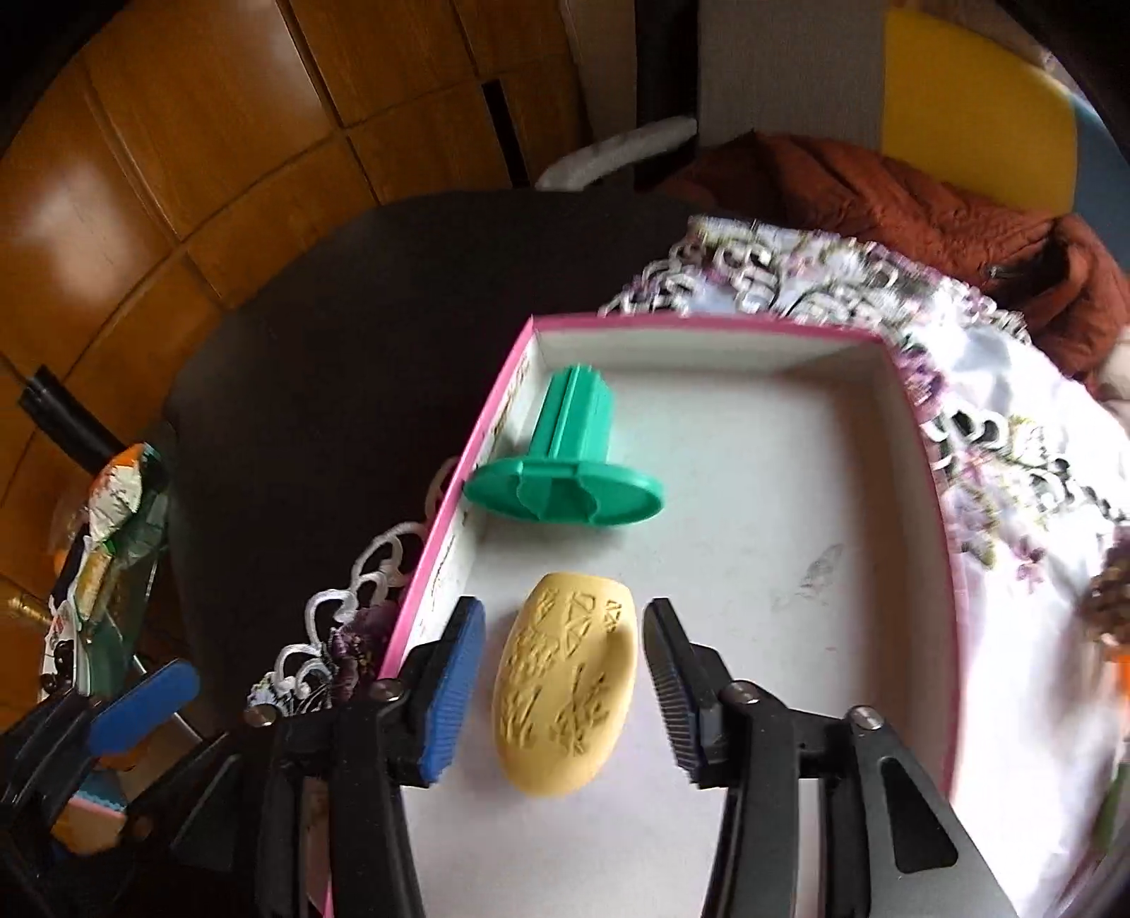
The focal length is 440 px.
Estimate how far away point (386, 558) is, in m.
0.20
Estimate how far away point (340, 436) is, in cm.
25.5
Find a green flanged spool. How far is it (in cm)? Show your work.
Pixel: (563, 482)
Edges: (533, 435), (638, 521)
Size in pixels = √((638 − 533)² + (521 − 435)²) = 136 px
Physical size ≈ 5.1 cm
Depth = focal length × physical size ÷ size in pixels = 440 × 5.1 ÷ 136 = 16.5 cm
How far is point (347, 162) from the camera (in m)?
0.60
